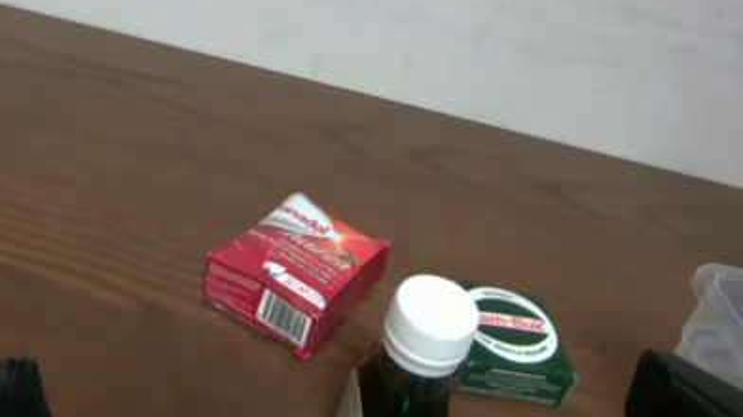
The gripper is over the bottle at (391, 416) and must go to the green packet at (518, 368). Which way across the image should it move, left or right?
right
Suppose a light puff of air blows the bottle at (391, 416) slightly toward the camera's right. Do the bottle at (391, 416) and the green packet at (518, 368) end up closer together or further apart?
closer together
